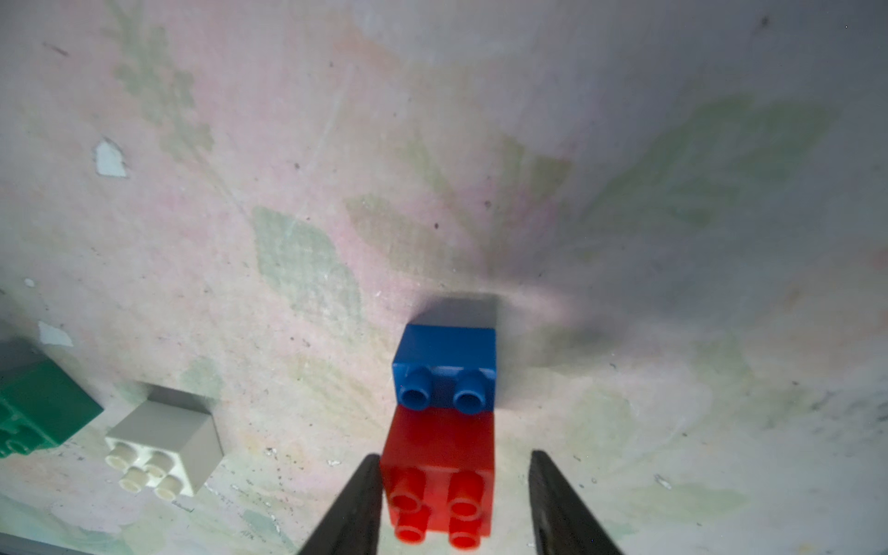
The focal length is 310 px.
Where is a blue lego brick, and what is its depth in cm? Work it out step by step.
Location: (445, 359)
Opposite edges: (392, 366), (496, 372)
Apparent span = √((496 − 392)² + (372 − 366)²) = 104 px
True span ≈ 3.1 cm
Depth = focal length × true span ÷ apparent span = 310 × 3.1 ÷ 104 = 9.2 cm
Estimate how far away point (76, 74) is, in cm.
8.7
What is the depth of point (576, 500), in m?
0.07
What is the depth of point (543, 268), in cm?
9.6
